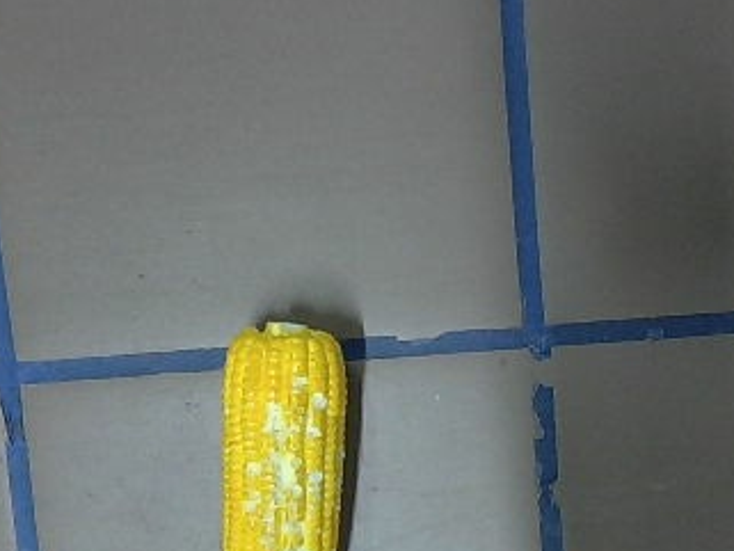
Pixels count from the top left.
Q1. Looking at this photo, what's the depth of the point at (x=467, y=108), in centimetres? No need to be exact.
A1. around 46 cm

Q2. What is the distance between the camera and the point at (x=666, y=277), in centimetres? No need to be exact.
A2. around 46 cm

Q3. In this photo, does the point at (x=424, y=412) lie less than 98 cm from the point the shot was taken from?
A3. yep

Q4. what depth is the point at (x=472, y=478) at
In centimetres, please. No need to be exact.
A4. around 47 cm

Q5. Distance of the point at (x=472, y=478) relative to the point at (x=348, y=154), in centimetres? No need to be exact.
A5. around 16 cm

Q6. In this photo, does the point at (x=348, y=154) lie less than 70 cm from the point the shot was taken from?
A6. yep

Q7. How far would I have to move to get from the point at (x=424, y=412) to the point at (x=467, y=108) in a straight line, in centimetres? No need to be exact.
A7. around 14 cm

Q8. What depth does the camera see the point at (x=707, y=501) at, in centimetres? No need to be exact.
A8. around 46 cm

